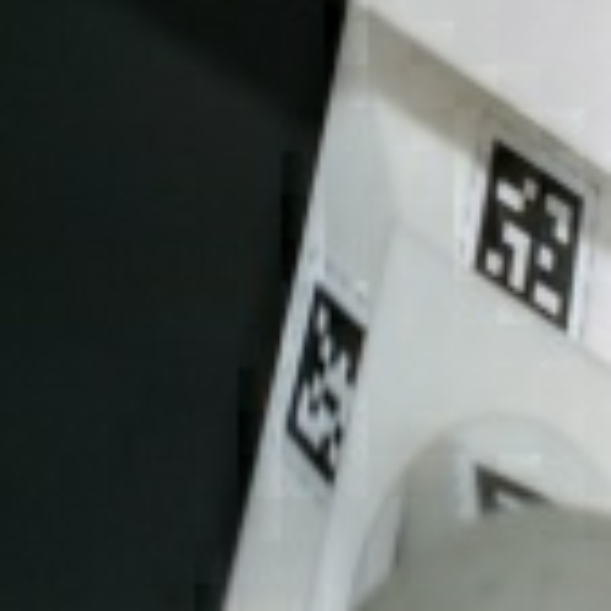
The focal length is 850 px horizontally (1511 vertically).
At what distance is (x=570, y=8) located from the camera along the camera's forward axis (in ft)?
0.492

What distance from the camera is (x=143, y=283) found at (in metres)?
0.195

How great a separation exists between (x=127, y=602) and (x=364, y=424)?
94mm

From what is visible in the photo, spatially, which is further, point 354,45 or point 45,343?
point 45,343

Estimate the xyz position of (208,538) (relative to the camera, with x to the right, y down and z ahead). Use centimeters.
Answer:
(-2.2, 3.0, 19.9)

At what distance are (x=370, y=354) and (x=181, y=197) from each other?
7.7cm

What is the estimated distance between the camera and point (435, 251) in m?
0.124

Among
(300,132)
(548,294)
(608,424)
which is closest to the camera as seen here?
(608,424)

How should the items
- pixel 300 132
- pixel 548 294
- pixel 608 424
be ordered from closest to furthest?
pixel 608 424 → pixel 548 294 → pixel 300 132

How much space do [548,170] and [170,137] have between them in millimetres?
81

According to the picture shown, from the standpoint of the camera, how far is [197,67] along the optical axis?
190 mm

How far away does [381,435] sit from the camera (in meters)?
0.127

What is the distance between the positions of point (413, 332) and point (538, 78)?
1.76 inches

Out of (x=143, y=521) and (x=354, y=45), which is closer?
(x=354, y=45)

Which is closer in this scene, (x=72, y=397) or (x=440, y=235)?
(x=440, y=235)

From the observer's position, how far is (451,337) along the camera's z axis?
0.125 m

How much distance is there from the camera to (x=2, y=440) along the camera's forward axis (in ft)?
0.664

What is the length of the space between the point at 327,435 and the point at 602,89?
0.066 meters

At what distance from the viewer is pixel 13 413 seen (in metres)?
0.201

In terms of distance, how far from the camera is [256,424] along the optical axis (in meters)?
0.195

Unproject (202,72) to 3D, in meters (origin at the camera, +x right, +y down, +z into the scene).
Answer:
(-0.022, -0.028, 0.190)

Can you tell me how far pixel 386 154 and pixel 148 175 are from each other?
5.5 cm

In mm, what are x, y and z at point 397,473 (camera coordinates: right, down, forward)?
(14, 14, 127)
